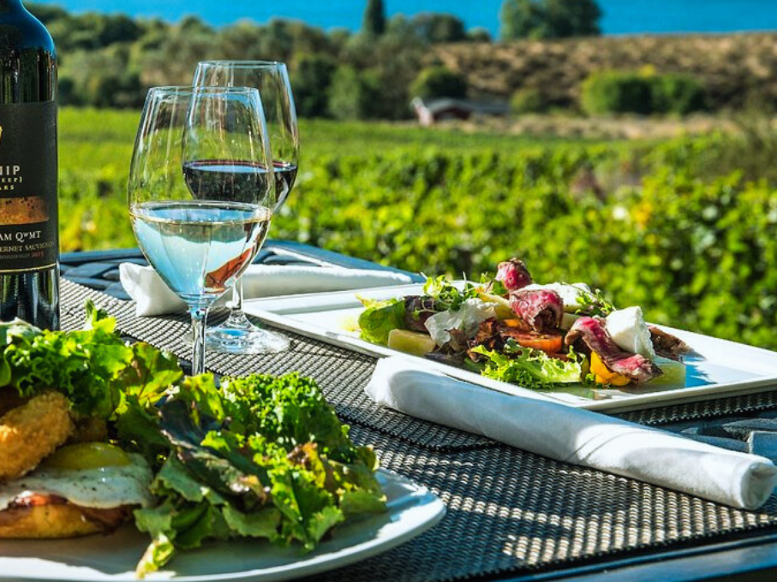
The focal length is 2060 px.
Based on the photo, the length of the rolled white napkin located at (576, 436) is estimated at 227 mm.
